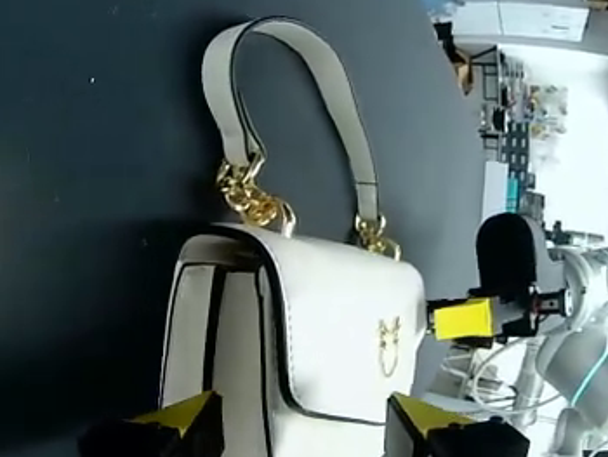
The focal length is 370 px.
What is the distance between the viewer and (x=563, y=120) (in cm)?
449.2

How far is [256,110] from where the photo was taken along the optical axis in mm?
169

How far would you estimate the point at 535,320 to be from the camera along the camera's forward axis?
0.877 feet

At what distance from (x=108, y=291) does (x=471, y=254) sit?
118.0 centimetres

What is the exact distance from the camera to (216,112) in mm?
141

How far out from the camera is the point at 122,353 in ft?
0.377

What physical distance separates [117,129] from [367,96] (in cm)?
21.6

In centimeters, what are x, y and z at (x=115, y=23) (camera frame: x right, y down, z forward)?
(-6.3, -7.2, 10.0)

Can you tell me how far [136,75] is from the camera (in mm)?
112

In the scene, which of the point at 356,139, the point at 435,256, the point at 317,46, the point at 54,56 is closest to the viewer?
the point at 54,56

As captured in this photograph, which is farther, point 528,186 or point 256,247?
point 528,186

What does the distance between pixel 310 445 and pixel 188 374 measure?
2.15 inches

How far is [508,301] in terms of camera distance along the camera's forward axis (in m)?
0.278

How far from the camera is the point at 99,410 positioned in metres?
0.105

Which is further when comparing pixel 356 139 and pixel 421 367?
pixel 421 367

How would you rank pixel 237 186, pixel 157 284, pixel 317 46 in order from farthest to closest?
pixel 317 46 → pixel 237 186 → pixel 157 284

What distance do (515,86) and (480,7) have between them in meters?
1.809

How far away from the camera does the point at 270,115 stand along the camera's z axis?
17.9 centimetres

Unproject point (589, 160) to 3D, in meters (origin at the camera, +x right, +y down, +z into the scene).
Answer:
(4.316, -1.174, 4.295)

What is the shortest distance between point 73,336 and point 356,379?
0.387 ft

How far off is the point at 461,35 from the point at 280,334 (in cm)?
528.8

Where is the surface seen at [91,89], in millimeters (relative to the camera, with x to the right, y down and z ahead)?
(-67, -47, 98)
